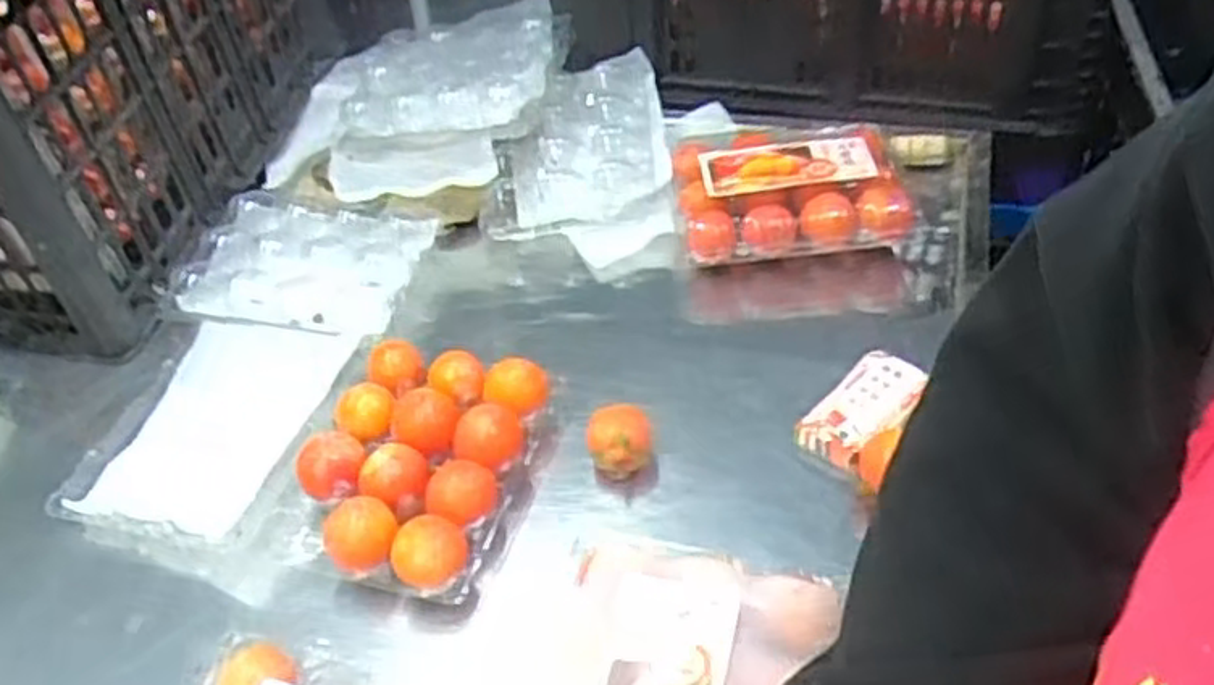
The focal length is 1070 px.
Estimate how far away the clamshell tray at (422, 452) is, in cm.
71.4
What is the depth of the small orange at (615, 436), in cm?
71.8
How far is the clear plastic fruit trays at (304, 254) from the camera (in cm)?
88.5
